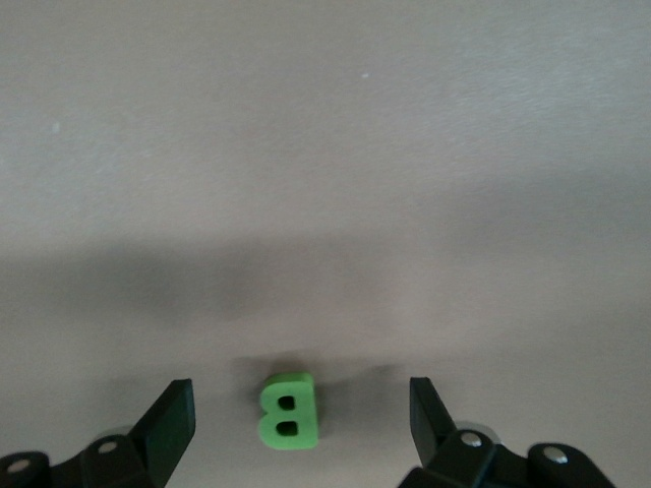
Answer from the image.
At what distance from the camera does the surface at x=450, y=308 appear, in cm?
It's about 16.3 centimeters away.

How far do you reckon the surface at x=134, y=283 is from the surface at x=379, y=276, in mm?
approx 105 millimeters

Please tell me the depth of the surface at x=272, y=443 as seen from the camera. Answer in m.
Maybe 0.167 meters.

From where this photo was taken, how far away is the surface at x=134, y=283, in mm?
Its depth is about 169 millimeters.

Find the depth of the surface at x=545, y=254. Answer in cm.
Maybe 15.8 centimeters.

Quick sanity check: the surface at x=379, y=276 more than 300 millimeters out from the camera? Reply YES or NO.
NO

